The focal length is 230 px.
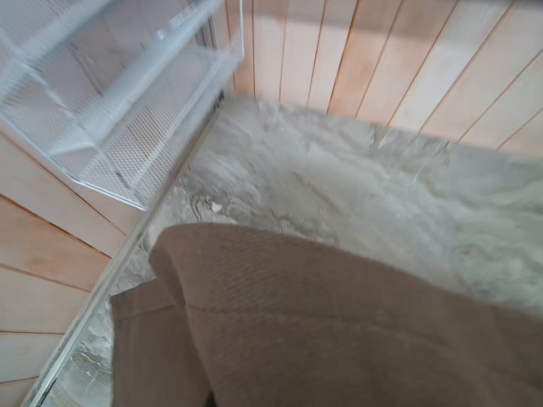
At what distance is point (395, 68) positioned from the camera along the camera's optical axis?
46.7cm

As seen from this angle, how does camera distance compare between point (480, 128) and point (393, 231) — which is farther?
point (480, 128)

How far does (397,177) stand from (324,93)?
23.3 cm

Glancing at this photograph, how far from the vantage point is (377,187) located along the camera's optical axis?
0.46 m

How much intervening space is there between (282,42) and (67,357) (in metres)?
0.64

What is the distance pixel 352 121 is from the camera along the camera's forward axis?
53.4 cm

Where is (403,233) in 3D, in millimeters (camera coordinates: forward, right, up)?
(413, 219, -49)

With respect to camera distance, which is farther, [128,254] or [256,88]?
[256,88]

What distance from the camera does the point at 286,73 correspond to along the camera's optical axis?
0.53 m

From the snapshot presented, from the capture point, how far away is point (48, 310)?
314 millimetres

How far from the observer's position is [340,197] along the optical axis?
444mm

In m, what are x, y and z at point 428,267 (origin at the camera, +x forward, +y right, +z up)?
(0.389, 0.243, -0.095)

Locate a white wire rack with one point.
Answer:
(84, 105)

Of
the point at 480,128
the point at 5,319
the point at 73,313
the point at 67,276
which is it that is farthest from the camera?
the point at 480,128

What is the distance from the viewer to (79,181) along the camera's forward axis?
27.8 centimetres

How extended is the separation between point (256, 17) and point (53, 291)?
58.1cm

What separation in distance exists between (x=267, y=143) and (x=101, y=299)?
41.2 cm

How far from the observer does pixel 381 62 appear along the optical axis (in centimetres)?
46.6

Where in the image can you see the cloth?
[313,317]
